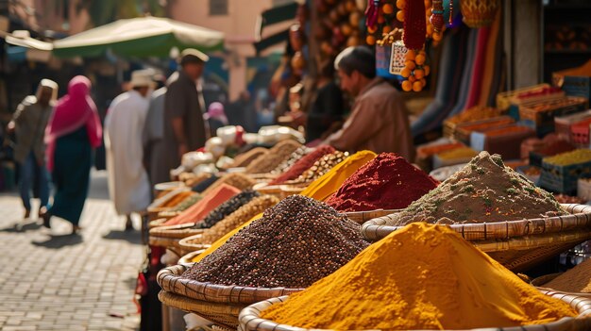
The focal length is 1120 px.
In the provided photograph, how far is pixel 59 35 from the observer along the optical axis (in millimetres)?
24219

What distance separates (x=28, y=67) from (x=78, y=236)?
10.8 m

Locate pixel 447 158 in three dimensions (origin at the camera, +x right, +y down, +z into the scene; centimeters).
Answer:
(91, -4, 676)

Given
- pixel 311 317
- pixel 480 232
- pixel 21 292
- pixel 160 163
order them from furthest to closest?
pixel 160 163, pixel 21 292, pixel 480 232, pixel 311 317

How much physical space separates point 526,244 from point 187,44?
12.5m

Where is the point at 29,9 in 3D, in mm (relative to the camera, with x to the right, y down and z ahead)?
(-5091, -2984, 21500)

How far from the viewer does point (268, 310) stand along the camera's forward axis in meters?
2.54

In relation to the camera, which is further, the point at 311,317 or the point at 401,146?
the point at 401,146

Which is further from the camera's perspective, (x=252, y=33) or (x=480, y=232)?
(x=252, y=33)

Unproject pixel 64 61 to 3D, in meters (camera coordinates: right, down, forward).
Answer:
(-4.84, -2.18, 23.53)

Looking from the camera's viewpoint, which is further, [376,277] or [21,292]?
[21,292]

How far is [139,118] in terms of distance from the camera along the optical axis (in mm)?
12203

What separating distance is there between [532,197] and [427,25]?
1.62 metres

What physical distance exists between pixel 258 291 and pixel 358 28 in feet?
23.1

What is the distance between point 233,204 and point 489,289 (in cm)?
234

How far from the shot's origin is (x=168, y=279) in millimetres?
3137

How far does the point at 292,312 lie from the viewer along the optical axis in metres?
2.46

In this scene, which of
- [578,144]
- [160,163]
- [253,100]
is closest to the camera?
[578,144]

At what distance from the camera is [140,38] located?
592 inches

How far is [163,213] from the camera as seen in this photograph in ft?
19.1

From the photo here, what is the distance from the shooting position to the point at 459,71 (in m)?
8.84

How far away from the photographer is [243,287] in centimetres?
287

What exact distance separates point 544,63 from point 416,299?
20.9 feet
